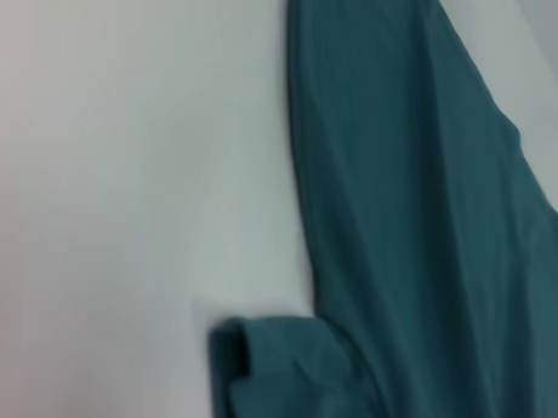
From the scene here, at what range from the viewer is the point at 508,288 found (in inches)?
21.80

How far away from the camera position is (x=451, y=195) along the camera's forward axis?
0.47 m

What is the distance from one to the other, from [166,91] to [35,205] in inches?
3.12

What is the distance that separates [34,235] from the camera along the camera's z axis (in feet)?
0.63

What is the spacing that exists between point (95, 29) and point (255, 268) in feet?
0.33

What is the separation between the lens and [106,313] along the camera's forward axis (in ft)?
0.67

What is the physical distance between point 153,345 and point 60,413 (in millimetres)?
40

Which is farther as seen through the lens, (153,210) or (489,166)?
(489,166)

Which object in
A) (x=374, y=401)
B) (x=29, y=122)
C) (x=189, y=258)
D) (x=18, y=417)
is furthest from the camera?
(x=374, y=401)

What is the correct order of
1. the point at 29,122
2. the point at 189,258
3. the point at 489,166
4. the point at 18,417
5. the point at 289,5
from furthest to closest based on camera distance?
1. the point at 489,166
2. the point at 289,5
3. the point at 189,258
4. the point at 29,122
5. the point at 18,417

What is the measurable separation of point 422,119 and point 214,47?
9.28 inches

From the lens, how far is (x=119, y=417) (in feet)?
0.65

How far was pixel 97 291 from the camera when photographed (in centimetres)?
20.4

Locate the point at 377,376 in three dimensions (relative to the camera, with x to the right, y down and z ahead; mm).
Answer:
(43, 72, 321)

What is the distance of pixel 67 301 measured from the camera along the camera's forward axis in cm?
19.4

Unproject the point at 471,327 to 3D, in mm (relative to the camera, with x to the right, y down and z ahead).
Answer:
(105, 65, 407)

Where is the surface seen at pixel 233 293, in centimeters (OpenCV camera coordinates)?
(-1.6, 2.9, 25.6)

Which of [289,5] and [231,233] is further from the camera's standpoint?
[289,5]

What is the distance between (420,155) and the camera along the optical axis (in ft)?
1.55

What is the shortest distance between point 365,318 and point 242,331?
0.296 feet

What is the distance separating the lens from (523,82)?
92.0cm

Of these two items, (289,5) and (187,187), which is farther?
(289,5)

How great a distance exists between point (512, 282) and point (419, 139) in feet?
0.52
